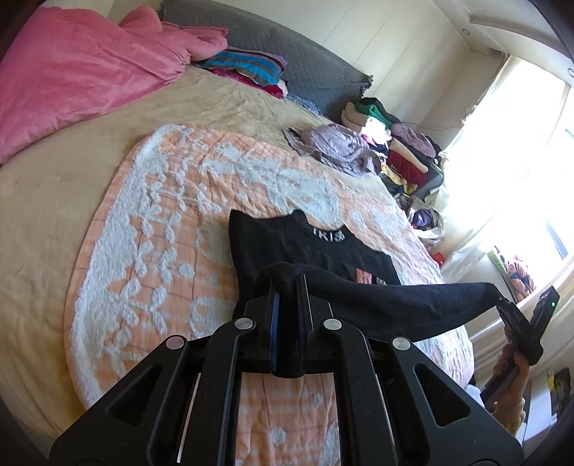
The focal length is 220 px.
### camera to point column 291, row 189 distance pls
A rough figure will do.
approx. 52 cm

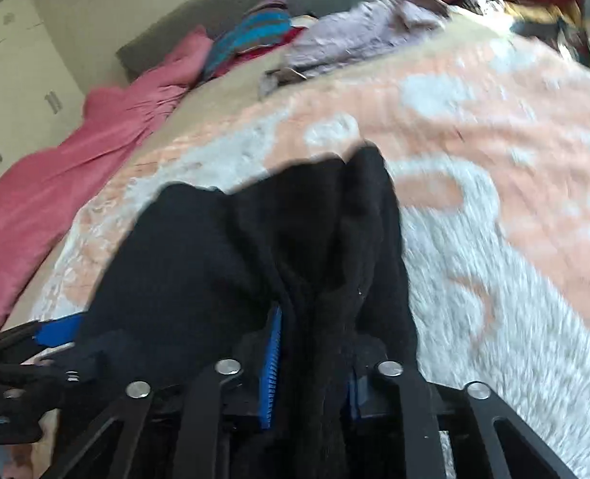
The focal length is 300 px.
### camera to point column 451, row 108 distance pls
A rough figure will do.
approx. 24 cm

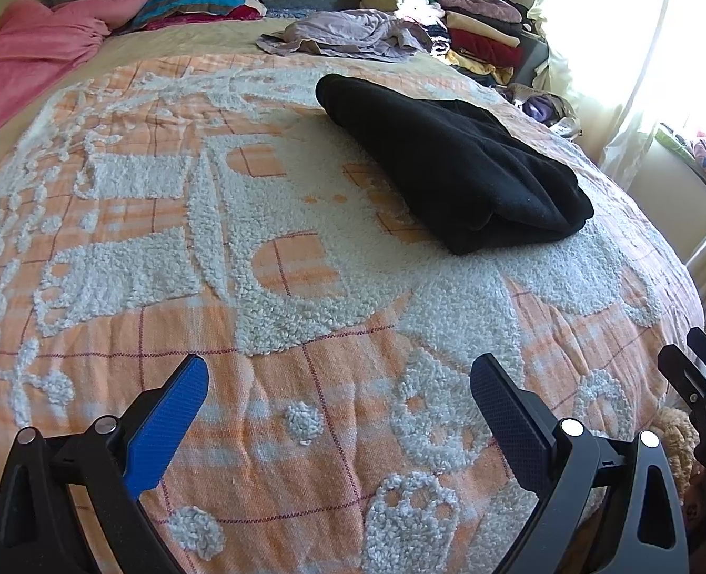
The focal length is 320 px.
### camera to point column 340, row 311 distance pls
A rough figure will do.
approx. 16 cm

